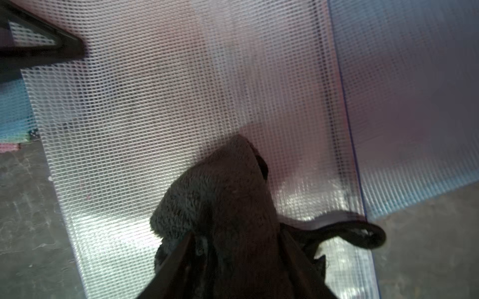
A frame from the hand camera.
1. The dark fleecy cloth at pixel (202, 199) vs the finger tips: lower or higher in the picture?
higher
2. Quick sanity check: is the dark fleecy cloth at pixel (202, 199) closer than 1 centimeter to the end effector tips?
nope
